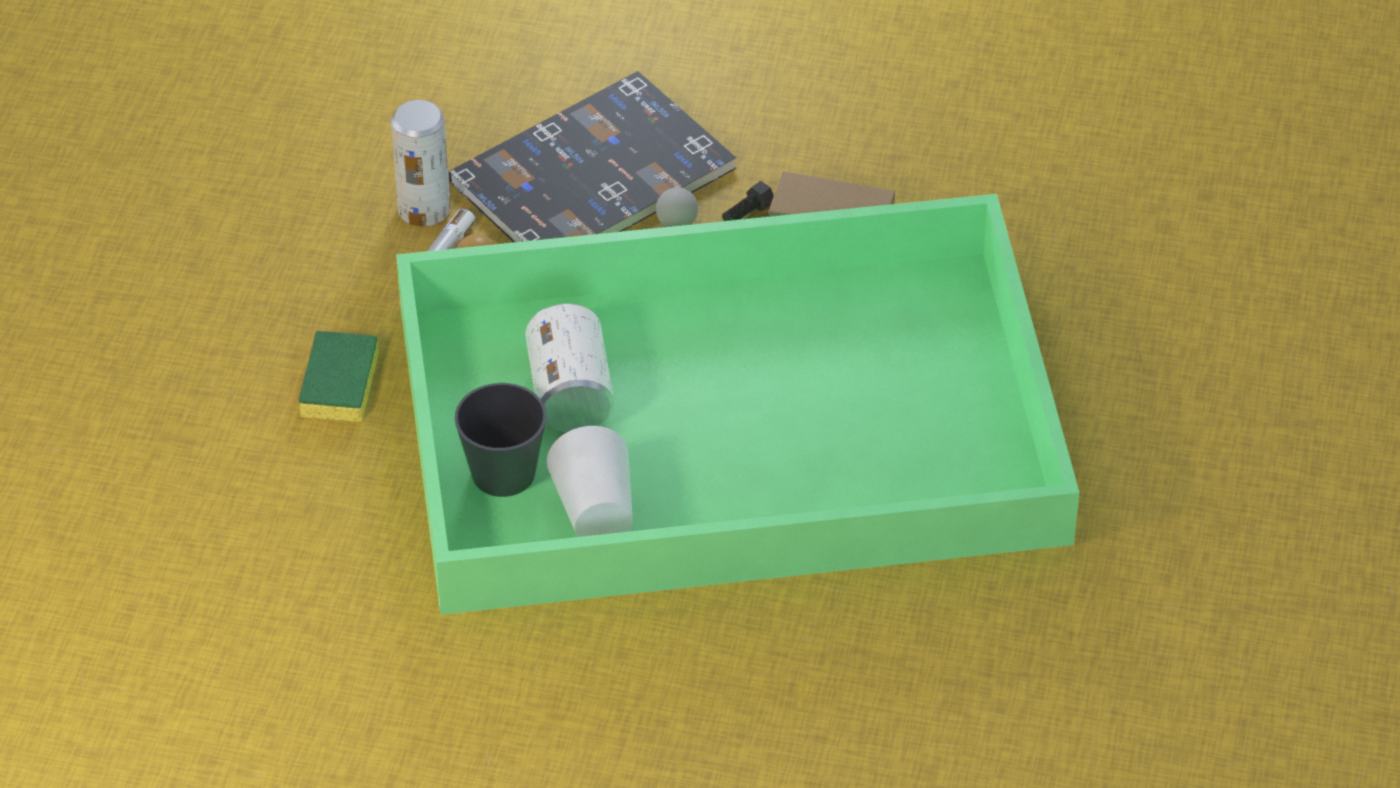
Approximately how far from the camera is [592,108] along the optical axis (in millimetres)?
4172

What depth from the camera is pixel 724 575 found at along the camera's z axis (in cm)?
374.9

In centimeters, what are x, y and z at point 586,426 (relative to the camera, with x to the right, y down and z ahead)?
(-10.7, 3.1, 378.3)

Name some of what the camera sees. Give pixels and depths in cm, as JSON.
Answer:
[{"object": "cup", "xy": [501, 436], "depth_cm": 385.3}, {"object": "battery", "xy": [454, 231], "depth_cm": 404.4}]

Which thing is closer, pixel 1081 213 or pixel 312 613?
pixel 312 613

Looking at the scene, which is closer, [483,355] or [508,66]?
[483,355]

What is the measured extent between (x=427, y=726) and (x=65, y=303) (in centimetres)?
65.7

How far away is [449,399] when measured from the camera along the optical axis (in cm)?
391.2

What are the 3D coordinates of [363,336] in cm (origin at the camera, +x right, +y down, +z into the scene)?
(-33.0, -5.6, 393.7)

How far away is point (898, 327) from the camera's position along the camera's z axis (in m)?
3.978

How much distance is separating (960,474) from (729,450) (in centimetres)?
22.3

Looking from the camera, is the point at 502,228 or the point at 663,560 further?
the point at 502,228

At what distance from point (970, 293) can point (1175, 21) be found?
472 mm

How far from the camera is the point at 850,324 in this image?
398.1cm

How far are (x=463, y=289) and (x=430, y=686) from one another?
479mm

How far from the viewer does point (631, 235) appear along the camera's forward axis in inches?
156.03

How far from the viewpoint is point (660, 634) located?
3716 mm

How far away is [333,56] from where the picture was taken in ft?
13.942
